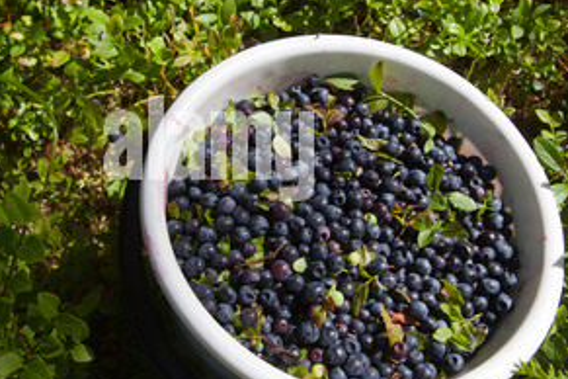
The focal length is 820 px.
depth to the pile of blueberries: 461 millimeters
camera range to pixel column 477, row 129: 481 millimeters
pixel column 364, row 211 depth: 470 millimeters
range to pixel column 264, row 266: 455 millimeters
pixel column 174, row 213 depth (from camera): 450 millimeters
